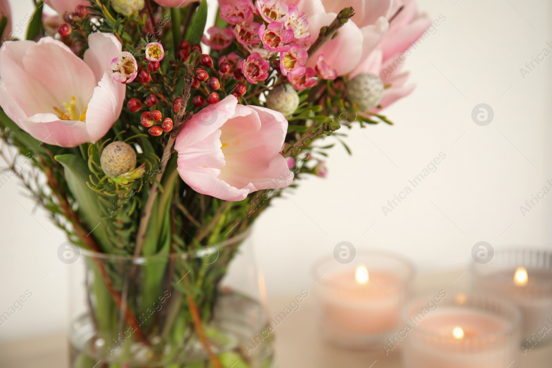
Query: How long is the vase rim in actual size?
Result: 10 cm
Query: how wide is the glass candle holder at (361, 297), more than 20 cm? Answer yes or no.
Result: no
Query: Test: the silver brunia ball at (365, 91) width greater than 4 cm? Answer yes or no.
Result: no
Query: How far back from the lens is the glass candle holder at (361, 297)?
Result: 54 cm
Query: Which is nearer to us in this shot, the vase rim or the brown branch at (164, 164)?
Result: the brown branch
